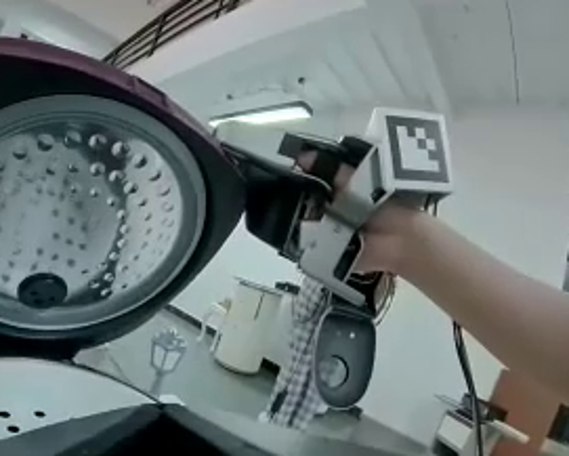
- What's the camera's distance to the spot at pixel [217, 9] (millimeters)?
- 2881 mm, roughly.
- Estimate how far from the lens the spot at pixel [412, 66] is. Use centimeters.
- Maybe 248.8 cm.
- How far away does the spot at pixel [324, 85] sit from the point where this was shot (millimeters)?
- About 2975 mm from the camera.
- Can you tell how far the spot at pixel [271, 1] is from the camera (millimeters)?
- 2211 mm or so.
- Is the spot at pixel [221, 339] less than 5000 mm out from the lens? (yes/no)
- Yes
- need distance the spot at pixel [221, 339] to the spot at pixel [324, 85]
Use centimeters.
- Somewhere around 247.3 cm.
